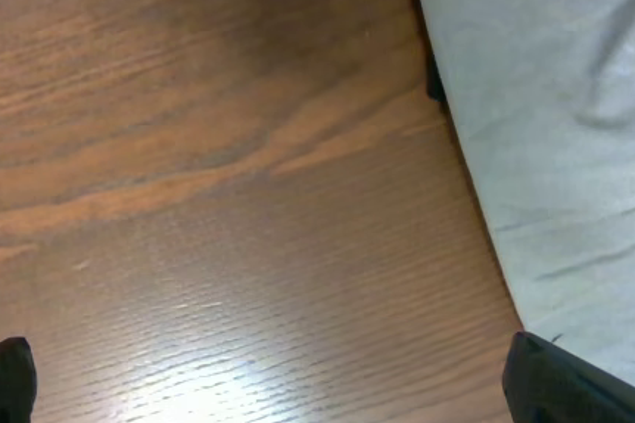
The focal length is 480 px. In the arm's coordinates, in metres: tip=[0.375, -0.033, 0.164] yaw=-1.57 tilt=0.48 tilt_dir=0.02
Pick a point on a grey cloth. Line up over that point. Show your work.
Grey cloth: at (582, 24)
Going straight down, the gripper lands at: (269, 277)
Offset right in the picture ≈ 0.150 m
Offset up in the picture ≈ 0.128 m
Picture right, in the arm's axes = (cos(yaw), sin(yaw)) = (cos(-1.57), sin(-1.57)) = (0.001, -1.000)
Picture up, in the arm's axes = (-sin(yaw), cos(yaw)) = (1.000, 0.001)
Move = offset right · picture right + offset up · picture up = 0.150 · (0.001, -1.000) + 0.128 · (1.000, 0.001) = (0.128, -0.150) m
Target = tip + move = (0.375, -0.033) + (0.128, -0.150) = (0.503, -0.183) m
Length of the move = √(0.128² + (-0.150)²) = 0.197 m
Lined up already (within 0.02 m)? 0.197 ≥ 0.02, so no
